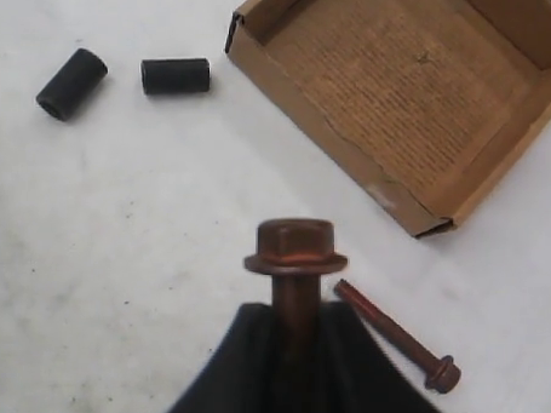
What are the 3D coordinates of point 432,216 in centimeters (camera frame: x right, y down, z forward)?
(7.8, 0.5, 29.1)

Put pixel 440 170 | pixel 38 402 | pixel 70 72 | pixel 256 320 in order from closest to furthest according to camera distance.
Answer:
1. pixel 256 320
2. pixel 38 402
3. pixel 70 72
4. pixel 440 170

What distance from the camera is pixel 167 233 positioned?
0.972 feet

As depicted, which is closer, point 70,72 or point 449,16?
point 70,72

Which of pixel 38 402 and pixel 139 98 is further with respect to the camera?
pixel 139 98

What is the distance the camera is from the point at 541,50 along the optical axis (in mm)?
360

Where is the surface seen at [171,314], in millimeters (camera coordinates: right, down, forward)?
(-49, 51, 287)

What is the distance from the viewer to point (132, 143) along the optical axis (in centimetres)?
30.4

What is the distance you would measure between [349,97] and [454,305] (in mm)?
129

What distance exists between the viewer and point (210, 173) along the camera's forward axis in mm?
309

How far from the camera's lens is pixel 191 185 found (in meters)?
0.305

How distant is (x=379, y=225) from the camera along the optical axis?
322 millimetres

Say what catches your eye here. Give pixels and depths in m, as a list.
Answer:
- rusty hex-head bolt (294, 269): 0.106 m

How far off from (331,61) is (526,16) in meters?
0.124

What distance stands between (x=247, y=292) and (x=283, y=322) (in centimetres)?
19.0

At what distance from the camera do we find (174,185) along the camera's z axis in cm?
30.3

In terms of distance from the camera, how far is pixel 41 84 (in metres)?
0.302
